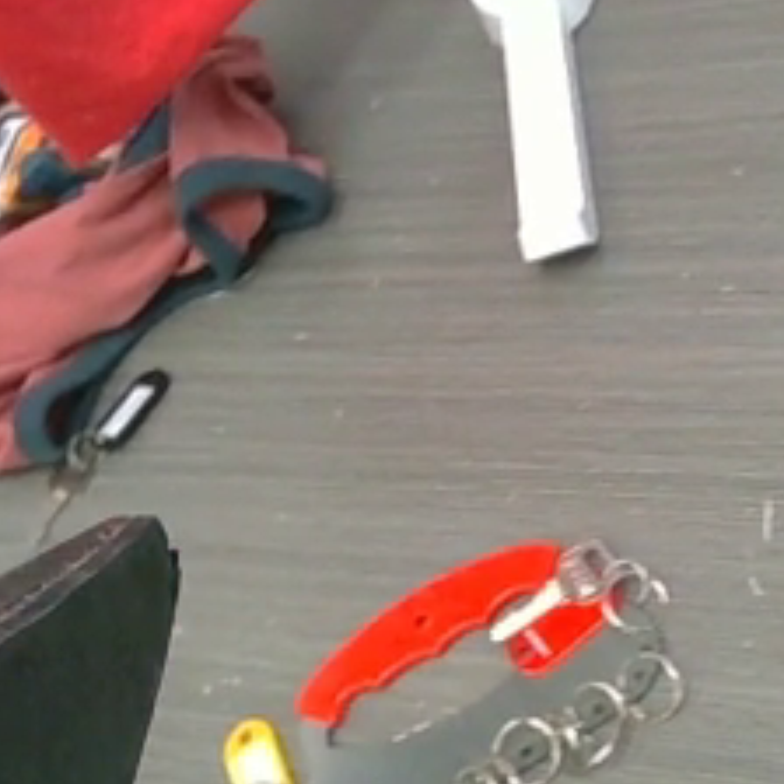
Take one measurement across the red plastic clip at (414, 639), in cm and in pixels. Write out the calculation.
True size ~ 10.3 cm
Opposite edges: (322, 663), (573, 598)
Apparent size = sqrt((573 - 322)**2 + (663 - 598)**2) = 259 px
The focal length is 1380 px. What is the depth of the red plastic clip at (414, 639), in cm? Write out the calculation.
Distance from the camera = focal length * true size / apparent size = 1380 * 10.3 / 259 = 54.9 cm
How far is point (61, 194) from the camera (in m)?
0.69
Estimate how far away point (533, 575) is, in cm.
52.5
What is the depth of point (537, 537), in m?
0.54
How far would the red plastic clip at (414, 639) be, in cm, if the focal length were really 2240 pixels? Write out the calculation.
Distance from the camera = focal length * true size / apparent size = 2240 * 10.3 / 259 = 89.1 cm
